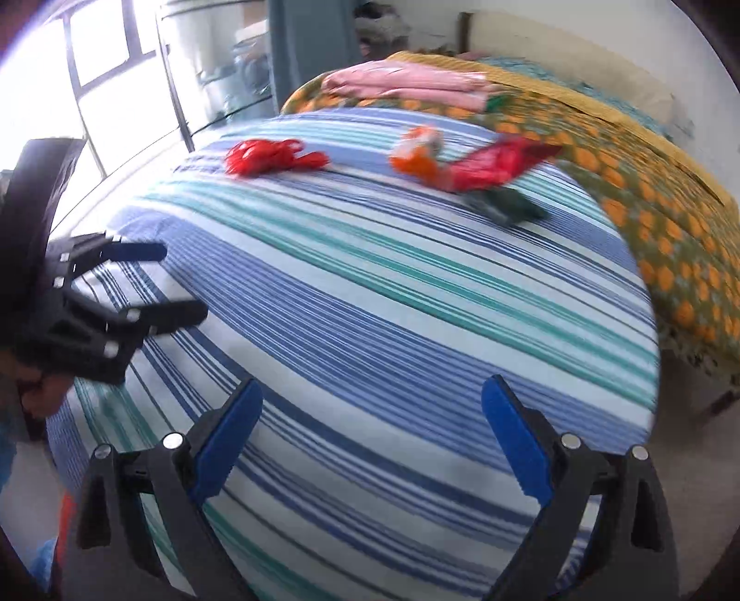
Which is further into the scene, the spot at pixel (390, 537) or the spot at pixel (383, 196)? -> the spot at pixel (383, 196)
Say the depth of the spot at pixel (312, 253). -> ~19.5 centimeters
How big is the depth gap between the spot at pixel (335, 110) and the spot at pixel (205, 371)? -> ~30.1 centimeters
Find out if the spot at pixel (345, 518) is farther than 19 centimeters from the camera -> no
How far does the camera sit from the spot at pixel (146, 445)? -> ~10.9 centimeters
